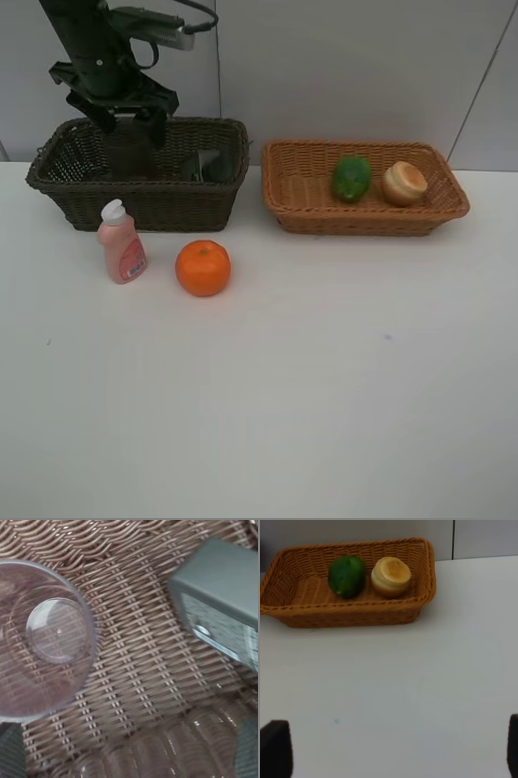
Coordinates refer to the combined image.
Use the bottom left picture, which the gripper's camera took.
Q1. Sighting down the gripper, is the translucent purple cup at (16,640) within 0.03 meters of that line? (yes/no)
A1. No.

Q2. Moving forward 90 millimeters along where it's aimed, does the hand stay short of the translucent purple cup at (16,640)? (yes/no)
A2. Yes.

